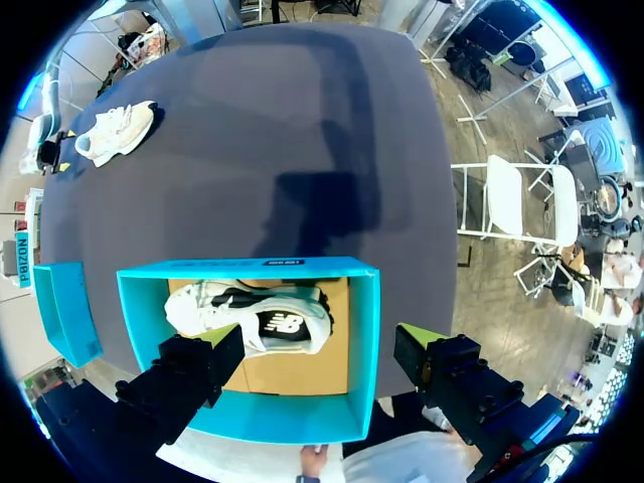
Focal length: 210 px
In this photo, of the surface at (291, 325) and the surface at (431, 272), the more distant one is the surface at (431, 272).
The scene depth at the table @ (231, 131) is 0.34 m.
The surface at (388, 379) is at a depth of 0.38 m.
